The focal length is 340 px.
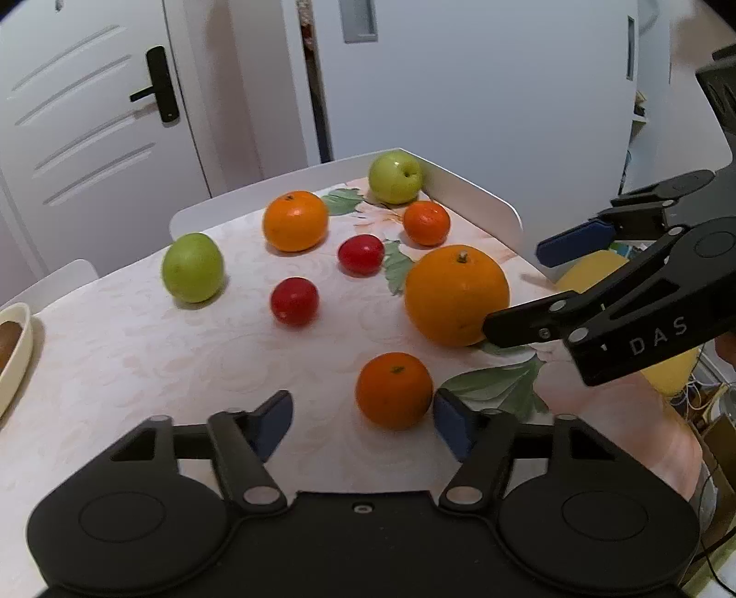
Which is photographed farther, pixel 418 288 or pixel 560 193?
pixel 560 193

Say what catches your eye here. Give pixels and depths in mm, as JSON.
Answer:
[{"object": "small orange", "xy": [394, 391], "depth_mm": 145}, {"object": "worktop", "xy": [138, 368], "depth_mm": 206}]

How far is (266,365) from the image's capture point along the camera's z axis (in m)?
0.20

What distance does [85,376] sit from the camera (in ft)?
0.67

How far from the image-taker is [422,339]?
0.20m

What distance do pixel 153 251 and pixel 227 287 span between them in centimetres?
110.4

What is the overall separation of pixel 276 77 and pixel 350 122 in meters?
0.15

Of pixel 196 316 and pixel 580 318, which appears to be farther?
pixel 196 316

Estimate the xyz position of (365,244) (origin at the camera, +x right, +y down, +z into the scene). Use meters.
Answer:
(0.001, -0.053, 0.245)

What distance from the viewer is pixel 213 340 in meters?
0.22

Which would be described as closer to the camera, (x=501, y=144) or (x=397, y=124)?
(x=397, y=124)

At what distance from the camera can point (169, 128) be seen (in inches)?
33.95

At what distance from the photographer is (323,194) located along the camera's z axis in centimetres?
35.8

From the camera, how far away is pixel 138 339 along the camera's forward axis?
0.23 metres

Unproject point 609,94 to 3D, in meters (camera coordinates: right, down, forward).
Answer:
(0.581, -0.532, 0.525)

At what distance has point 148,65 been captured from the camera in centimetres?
68.0

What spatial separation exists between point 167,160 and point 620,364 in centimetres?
125.0

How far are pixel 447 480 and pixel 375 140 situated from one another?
0.42 meters
